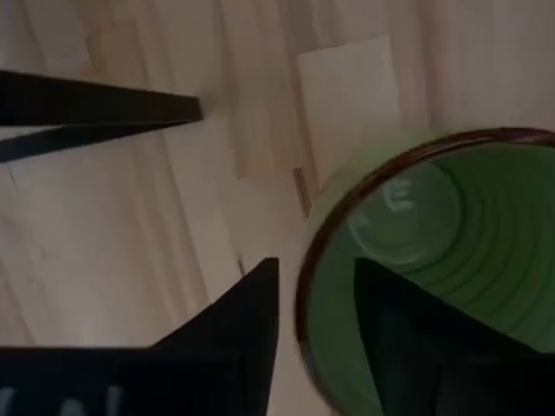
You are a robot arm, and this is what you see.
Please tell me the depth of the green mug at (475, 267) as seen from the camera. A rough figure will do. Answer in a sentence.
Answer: The camera's distance to the green mug at (475, 267) comes out to 14 centimeters.
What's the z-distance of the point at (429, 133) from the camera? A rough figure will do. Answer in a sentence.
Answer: The range from the camera to the point at (429, 133) is 18 centimeters.
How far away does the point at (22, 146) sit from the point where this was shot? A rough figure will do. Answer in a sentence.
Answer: The point at (22, 146) lies at roughly 20 centimeters from the camera.
